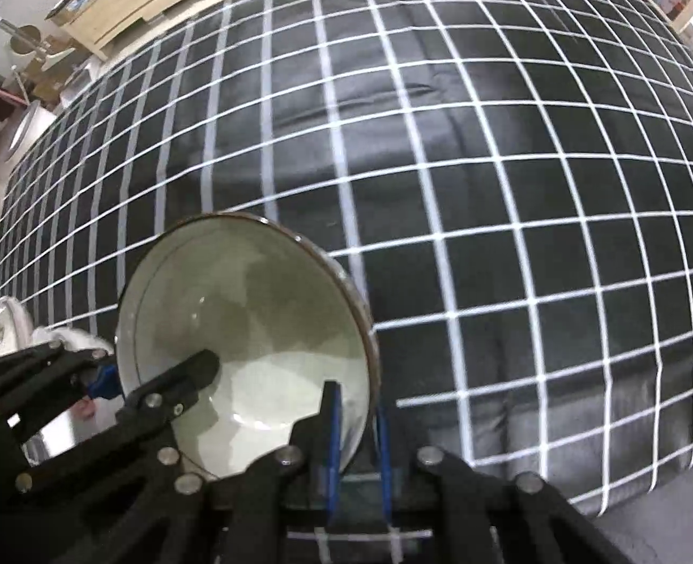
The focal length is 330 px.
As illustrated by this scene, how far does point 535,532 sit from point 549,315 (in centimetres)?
14.8

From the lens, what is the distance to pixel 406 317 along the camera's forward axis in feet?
0.600

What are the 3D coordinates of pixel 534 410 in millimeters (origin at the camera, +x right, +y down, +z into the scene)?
(111, 74, 159)

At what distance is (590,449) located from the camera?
0.145 m

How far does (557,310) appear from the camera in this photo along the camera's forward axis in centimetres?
16.4

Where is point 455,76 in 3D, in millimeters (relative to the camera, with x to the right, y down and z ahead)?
(78, -154, 198)

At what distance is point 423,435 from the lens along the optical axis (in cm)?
17.1

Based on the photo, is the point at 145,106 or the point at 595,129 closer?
the point at 595,129

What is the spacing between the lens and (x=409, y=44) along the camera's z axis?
0.686ft

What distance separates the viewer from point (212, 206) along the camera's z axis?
8.73 inches

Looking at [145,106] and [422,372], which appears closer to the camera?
[422,372]

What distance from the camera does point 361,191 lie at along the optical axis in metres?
0.199

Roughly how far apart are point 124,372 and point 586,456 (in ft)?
0.887

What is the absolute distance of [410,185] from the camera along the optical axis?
19.3 cm

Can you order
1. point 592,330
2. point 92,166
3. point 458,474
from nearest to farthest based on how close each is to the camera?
point 458,474 → point 592,330 → point 92,166

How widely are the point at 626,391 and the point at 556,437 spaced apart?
0.197 feet

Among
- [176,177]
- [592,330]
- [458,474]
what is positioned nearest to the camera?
[458,474]

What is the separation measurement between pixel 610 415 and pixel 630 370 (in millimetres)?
32

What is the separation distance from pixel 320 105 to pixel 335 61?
4.9 centimetres

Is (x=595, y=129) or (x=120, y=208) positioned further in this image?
(x=120, y=208)

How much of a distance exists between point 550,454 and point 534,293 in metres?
0.102

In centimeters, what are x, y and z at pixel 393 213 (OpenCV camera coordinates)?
(2.8, -4.1, 19.3)

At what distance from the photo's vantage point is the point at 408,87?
0.204 meters
